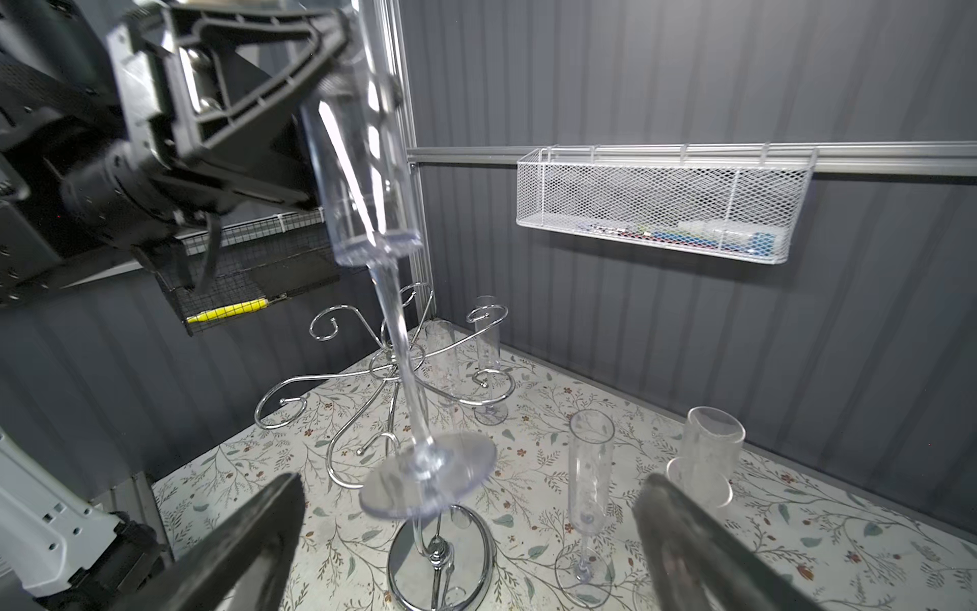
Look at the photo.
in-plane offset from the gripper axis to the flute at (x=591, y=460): right by 0.126 m, then down by 0.208 m
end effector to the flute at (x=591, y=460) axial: 0.179 m
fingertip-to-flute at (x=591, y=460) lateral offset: right by 0.126 m
